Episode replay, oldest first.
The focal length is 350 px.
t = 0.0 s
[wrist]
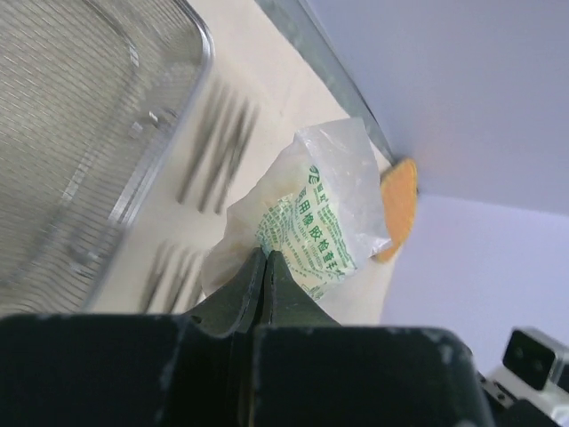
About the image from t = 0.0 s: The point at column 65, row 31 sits 24 cm from the camera.
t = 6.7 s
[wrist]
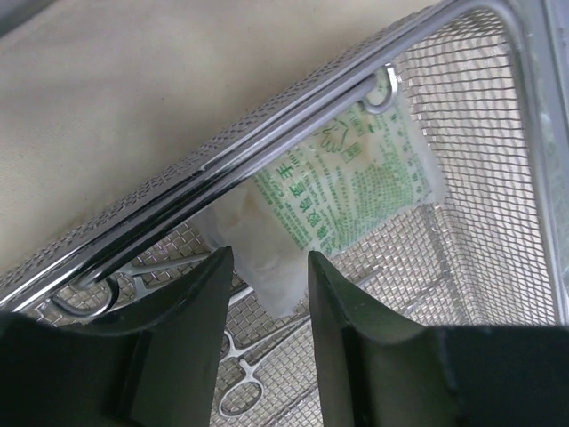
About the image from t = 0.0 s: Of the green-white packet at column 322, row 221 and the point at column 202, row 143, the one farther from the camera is the point at column 202, row 143.
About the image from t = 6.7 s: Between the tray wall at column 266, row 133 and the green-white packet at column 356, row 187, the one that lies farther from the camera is the green-white packet.
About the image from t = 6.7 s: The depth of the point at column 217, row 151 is 10 cm.
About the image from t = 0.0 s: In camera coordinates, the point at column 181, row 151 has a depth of 33 cm.
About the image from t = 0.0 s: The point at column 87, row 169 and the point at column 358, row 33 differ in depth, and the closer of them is the point at column 87, row 169.
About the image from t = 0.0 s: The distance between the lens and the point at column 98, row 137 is 27 cm.
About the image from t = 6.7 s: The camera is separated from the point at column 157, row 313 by 8 cm.
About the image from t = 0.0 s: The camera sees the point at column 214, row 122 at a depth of 35 cm.
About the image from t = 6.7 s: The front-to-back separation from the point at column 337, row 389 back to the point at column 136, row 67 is 7 cm.
